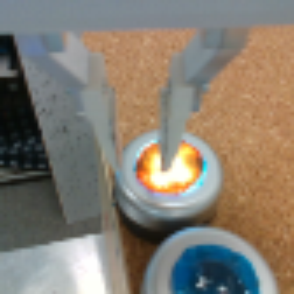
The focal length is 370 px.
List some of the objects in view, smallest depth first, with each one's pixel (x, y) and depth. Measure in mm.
round silver tin: [159, 278], 178 mm
round silver tin: [155, 211], 209 mm
silver metal plate: [61, 267], 666 mm
black keyboard: [22, 148], 1855 mm

